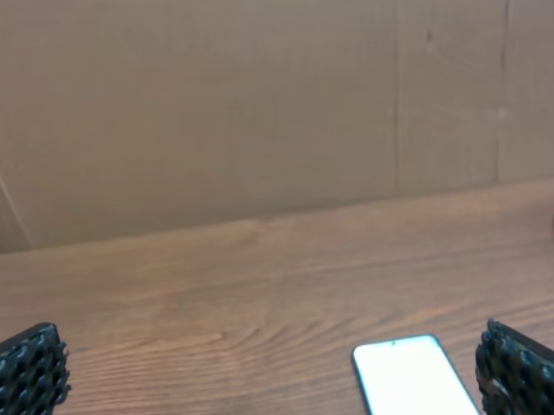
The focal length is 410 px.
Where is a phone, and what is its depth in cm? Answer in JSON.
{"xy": [415, 391], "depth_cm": 31.2}
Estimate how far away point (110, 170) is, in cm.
66.9
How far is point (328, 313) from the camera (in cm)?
42.2
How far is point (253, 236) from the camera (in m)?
0.597
